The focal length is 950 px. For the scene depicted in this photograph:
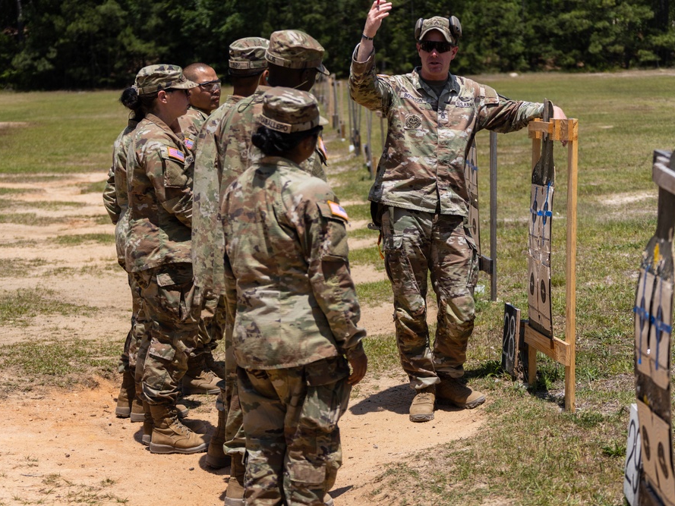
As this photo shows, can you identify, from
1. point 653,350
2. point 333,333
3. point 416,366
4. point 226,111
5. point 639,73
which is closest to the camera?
point 653,350

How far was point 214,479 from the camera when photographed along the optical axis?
18.1 feet

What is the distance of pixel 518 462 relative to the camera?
4747 millimetres

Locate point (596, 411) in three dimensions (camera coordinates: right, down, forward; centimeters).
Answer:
(145, 89, 531)

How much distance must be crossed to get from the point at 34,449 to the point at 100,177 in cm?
1536

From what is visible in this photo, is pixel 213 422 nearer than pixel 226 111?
No

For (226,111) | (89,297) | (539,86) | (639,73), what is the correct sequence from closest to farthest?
(226,111)
(89,297)
(539,86)
(639,73)

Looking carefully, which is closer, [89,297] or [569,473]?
[569,473]

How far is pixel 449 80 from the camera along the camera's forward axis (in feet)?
19.4

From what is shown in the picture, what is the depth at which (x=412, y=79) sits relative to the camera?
5.94 m

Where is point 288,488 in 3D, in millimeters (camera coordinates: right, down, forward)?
(-211, 1024, 4107)

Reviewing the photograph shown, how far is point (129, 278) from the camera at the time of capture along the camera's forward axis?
6.41m

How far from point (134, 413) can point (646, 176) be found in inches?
411

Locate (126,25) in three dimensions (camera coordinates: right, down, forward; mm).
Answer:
(-12584, -13581, 56535)

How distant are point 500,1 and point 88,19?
991 inches

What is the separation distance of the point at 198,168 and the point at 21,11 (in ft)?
194

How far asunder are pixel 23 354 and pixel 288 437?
14.5ft

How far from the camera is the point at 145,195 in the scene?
228 inches

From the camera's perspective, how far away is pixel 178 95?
5848mm

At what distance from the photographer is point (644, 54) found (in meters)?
53.5

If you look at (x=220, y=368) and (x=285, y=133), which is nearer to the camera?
(x=285, y=133)

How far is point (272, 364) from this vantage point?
396cm

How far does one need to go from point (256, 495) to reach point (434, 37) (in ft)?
9.76
